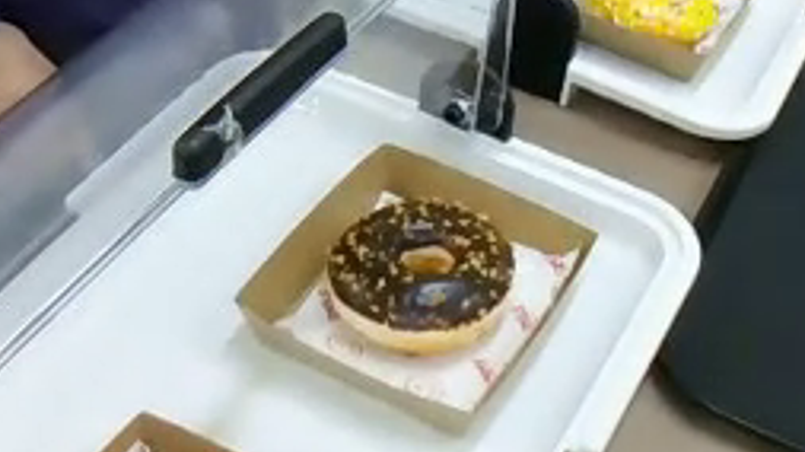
Q1. What's the actual width across the chocolate donut at (421, 272)?
(A) 8.9 centimetres
(B) 14.8 centimetres
(C) 5.4 centimetres
A1. A

